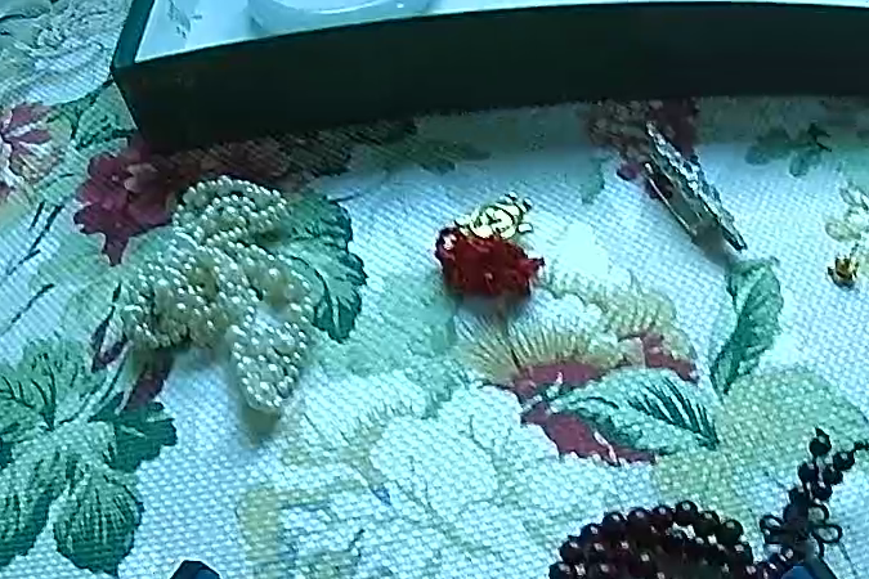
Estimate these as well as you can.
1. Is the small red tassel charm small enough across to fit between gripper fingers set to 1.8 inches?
Yes.
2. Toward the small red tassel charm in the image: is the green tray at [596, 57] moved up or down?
Down.
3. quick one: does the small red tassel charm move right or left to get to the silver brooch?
Right.
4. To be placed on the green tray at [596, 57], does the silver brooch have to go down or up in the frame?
Up.
